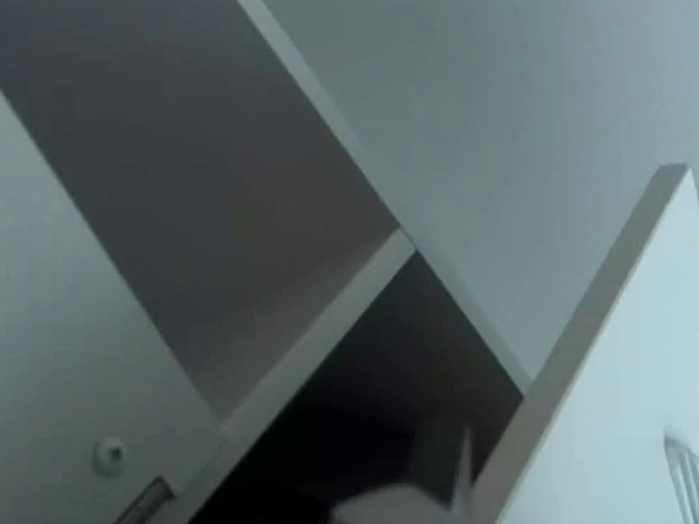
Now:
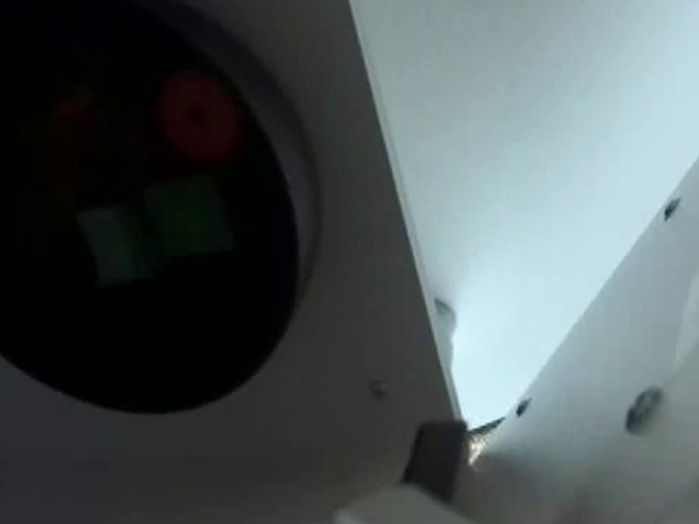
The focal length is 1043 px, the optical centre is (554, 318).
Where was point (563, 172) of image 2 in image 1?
out of view
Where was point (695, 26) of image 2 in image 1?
out of view
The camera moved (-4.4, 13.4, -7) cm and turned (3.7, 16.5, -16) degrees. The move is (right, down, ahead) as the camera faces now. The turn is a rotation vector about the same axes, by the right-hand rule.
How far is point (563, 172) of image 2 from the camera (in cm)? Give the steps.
Same point in image 1: out of view, so can't triangulate
Estimated depth ≈ 48.6 cm
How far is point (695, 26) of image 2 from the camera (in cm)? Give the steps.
Same point in image 1: out of view, so can't triangulate
Estimated depth ≈ 44.3 cm
